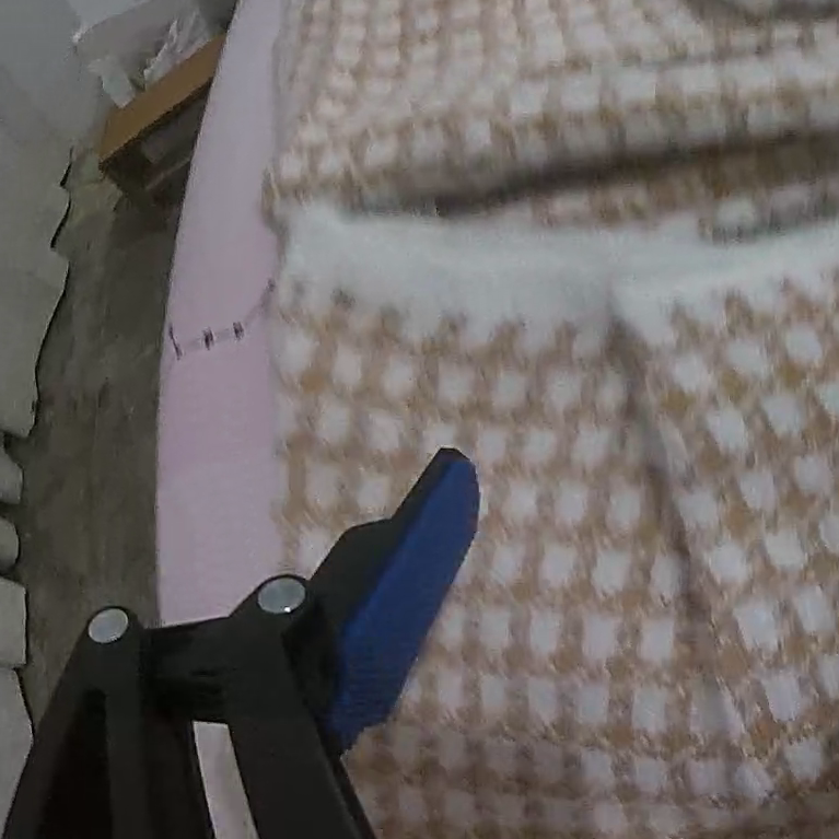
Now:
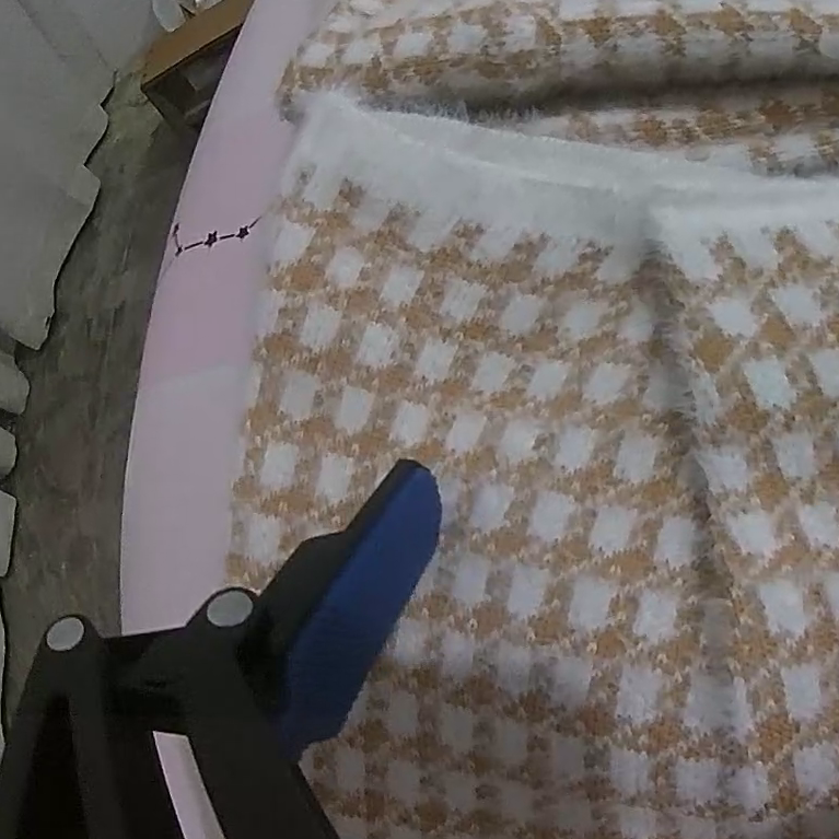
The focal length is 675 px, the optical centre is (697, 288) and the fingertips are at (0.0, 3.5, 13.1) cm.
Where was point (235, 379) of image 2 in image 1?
[261, 473]
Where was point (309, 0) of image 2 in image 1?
[270, 99]
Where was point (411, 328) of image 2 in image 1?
[414, 414]
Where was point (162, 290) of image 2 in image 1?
[166, 388]
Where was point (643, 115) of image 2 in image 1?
[597, 195]
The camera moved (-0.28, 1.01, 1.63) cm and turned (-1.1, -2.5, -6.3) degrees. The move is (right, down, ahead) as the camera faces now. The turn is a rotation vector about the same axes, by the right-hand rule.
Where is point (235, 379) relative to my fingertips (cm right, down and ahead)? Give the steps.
In image 1: (261, 473)
Lens distortion: too large to triangulate
Depth by eye ≈ 14.2 cm
Right of the camera ≈ -11.8 cm
Down from the camera ≈ 2.3 cm
From the fingertips = (right, down, depth) - fingertips = (-11.8, 2.3, 14.2) - (0.0, 3.5, 13.1) = (-11.8, -1.2, 1.1) cm
Is that point where the fingertips would close? no
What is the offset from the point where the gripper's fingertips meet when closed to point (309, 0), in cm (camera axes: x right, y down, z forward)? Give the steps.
In image 1: (270, 99)
Lens distortion: too large to triangulate
Depth by eye ≈ 21.7 cm
Right of the camera ≈ -15.4 cm
Down from the camera ≈ -11.4 cm
From the fingertips = (right, down, depth) - fingertips = (-15.4, -11.4, 21.7) - (0.0, 3.5, 13.1) = (-15.4, -14.9, 8.6) cm
Is that point where the fingertips would close? no
